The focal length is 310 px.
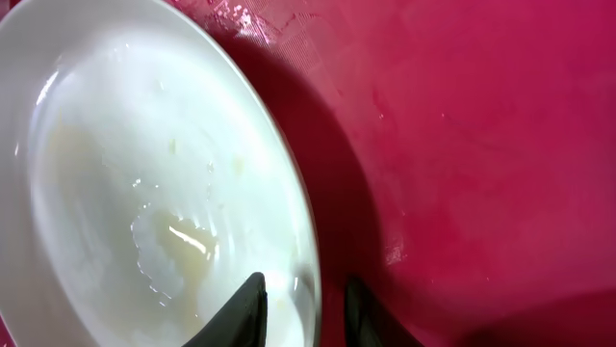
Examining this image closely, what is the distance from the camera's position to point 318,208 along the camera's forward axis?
0.333 ft

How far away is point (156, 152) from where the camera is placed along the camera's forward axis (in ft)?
0.402

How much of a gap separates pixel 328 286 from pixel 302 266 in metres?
0.011

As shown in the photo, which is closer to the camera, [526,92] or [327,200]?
[526,92]

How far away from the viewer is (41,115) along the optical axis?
145 millimetres

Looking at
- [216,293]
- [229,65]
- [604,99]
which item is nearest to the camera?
[604,99]

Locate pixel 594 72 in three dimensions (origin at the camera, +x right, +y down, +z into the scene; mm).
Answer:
(66, -23, 70)

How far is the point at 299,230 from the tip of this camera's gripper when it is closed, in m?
0.017

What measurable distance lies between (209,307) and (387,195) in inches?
3.28

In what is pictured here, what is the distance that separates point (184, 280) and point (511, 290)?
0.113 meters

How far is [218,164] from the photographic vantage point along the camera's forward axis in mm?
112

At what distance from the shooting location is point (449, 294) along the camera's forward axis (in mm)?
89

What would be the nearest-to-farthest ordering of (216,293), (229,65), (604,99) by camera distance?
(604,99), (229,65), (216,293)

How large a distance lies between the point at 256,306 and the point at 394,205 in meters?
0.047

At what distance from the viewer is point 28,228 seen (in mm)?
158

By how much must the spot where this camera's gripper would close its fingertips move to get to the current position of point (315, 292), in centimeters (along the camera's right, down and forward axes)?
(0.3, 0.3, 0.4)

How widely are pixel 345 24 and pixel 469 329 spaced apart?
9.4 cm

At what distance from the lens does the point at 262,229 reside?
0.108 m

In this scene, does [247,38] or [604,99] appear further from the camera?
[247,38]

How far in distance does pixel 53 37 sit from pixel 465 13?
14.9cm

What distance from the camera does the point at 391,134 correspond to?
8.9 cm

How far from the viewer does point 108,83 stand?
12.5 centimetres

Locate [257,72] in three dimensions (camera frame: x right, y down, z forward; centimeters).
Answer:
(-1.6, -3.3, 10.3)

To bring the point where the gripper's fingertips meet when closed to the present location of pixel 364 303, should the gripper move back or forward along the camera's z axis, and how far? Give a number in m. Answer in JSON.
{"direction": "back", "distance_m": 0.023}

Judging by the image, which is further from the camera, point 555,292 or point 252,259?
point 252,259

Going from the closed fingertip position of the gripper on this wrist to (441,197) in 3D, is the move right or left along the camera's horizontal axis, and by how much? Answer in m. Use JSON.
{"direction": "right", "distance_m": 0.038}

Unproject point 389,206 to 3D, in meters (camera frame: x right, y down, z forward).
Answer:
(0.025, 0.010, 0.092)
